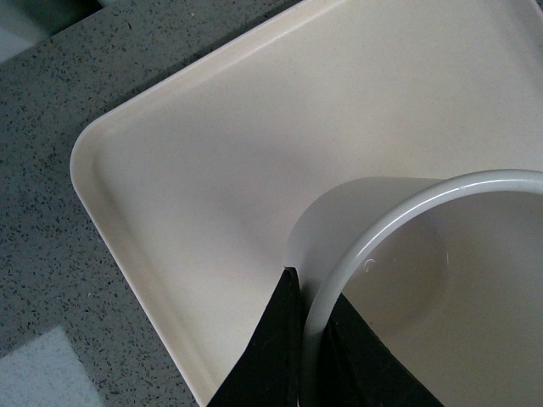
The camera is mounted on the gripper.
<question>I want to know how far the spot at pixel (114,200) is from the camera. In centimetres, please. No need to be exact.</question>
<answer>Maybe 21 cm.</answer>
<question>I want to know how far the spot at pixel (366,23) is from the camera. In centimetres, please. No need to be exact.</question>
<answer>Maybe 22 cm.</answer>
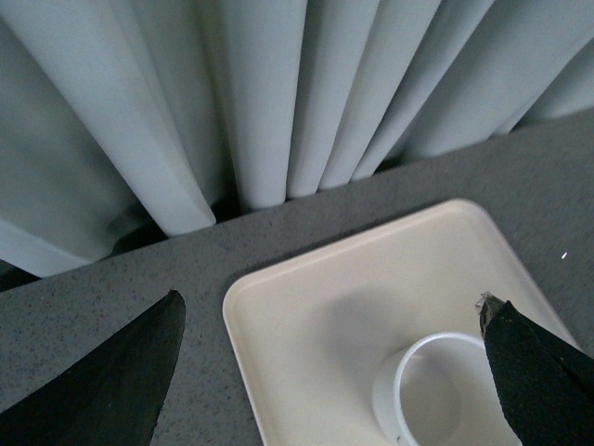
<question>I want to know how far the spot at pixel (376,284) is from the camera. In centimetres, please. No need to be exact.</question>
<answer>Maybe 37 cm.</answer>
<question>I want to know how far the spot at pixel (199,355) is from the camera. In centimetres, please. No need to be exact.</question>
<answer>Maybe 33 cm.</answer>
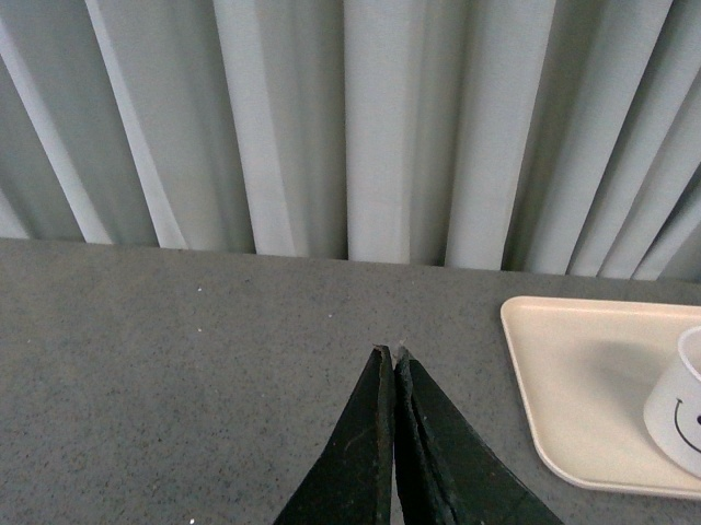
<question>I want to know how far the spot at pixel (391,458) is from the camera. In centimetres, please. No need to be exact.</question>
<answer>Maybe 7 cm.</answer>
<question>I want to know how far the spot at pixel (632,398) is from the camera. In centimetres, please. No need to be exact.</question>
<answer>Maybe 39 cm.</answer>
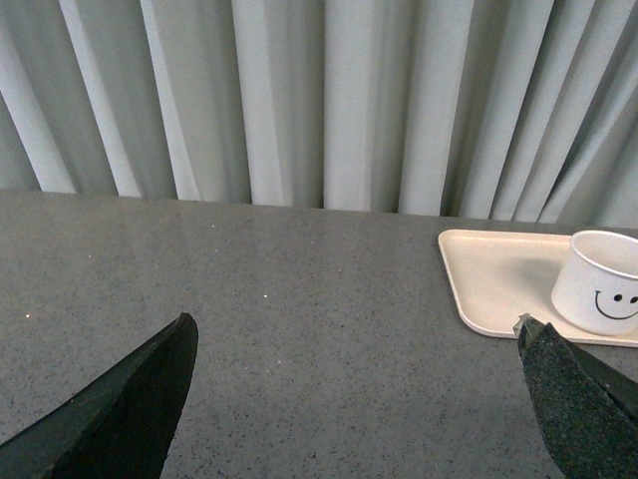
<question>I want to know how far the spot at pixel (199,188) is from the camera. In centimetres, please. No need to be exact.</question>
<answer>Maybe 69 cm.</answer>
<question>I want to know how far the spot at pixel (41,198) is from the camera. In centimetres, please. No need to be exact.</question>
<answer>Maybe 74 cm.</answer>
